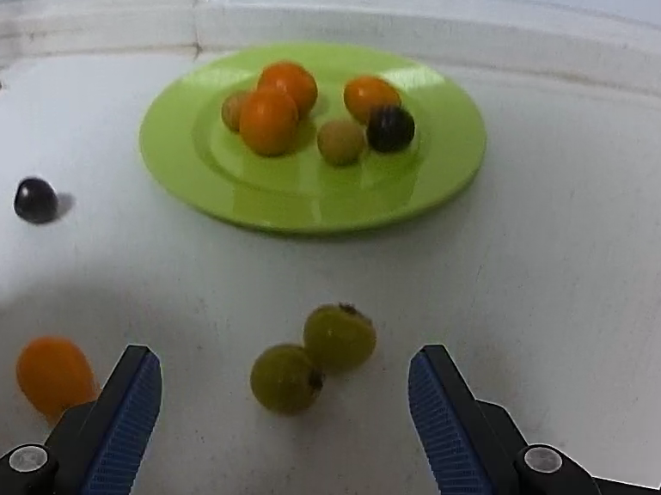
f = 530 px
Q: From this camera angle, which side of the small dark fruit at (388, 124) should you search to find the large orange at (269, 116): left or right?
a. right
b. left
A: b.
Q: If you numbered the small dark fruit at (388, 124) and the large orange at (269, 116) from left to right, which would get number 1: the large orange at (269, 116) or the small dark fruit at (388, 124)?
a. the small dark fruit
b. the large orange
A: b.
